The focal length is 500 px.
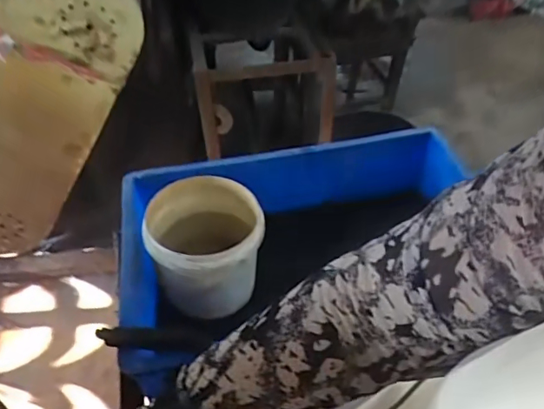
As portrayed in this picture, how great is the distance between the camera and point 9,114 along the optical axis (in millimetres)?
1121

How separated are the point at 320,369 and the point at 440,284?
0.325 feet

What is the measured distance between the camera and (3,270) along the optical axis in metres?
1.54

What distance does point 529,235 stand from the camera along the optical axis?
0.23 m

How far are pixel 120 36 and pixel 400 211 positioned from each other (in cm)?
68.5

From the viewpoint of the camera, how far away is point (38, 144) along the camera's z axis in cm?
120.3

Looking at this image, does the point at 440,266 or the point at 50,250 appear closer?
the point at 440,266

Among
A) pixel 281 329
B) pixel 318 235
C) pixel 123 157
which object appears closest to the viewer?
pixel 281 329

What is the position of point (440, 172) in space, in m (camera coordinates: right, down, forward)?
(0.321, -0.061, 0.950)

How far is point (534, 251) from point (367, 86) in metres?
2.42

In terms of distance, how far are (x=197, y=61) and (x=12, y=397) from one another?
1.03 meters

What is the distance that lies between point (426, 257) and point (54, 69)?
103.2cm

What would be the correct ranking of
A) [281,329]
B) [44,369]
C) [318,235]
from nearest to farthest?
[281,329], [318,235], [44,369]

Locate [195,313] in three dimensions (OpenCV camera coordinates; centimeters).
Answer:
(-11.2, 15.9, 72.7)

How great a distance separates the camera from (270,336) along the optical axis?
31.8 cm

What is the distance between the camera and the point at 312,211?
0.93 m

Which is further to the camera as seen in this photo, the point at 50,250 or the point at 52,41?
the point at 50,250

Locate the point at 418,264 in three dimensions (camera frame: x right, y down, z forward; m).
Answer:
(0.079, 0.032, 0.267)

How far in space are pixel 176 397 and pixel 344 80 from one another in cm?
251.2

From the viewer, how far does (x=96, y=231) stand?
143.8 centimetres

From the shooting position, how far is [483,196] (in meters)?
0.25

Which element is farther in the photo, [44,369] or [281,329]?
[44,369]

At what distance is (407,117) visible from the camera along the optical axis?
2.37 meters
